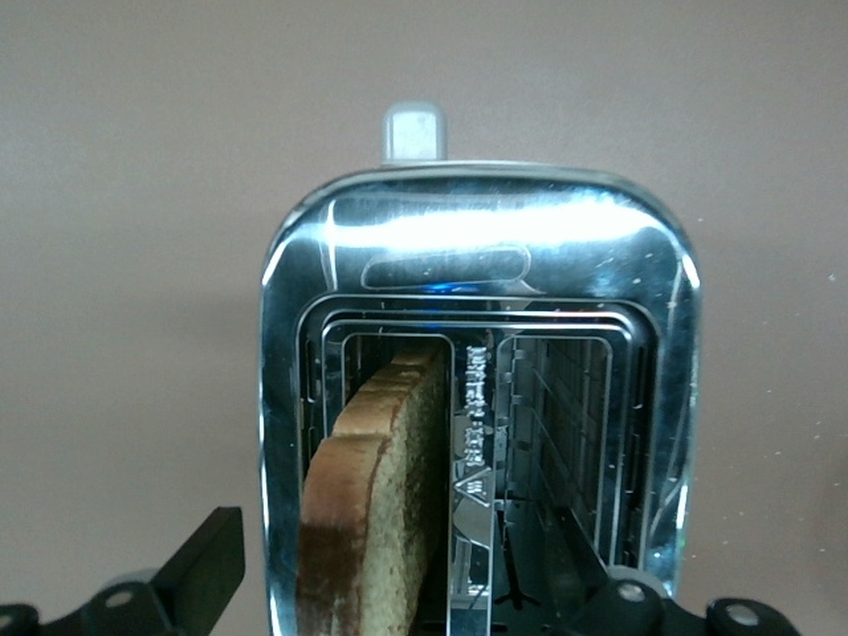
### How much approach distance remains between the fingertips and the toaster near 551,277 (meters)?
0.007

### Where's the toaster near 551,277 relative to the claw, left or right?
right

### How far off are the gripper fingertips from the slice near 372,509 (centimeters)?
2.2

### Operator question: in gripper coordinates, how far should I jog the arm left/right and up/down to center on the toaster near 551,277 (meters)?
0.050 to the right and 0.077 up

